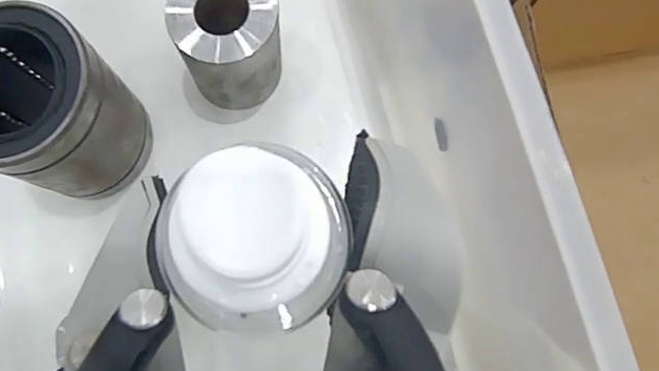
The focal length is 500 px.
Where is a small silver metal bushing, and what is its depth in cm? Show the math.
Pixel: (219, 5)
Edges: (170, 36), (279, 31)
Size in pixels = √((279 - 170)² + (36 - 31)²) = 109 px
True size ≈ 3.6 cm
Depth = focal length · true size / size in pixels = 500 · 3.6 / 109 = 16.5 cm
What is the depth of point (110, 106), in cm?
16.5
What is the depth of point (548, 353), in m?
0.121
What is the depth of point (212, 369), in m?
0.199
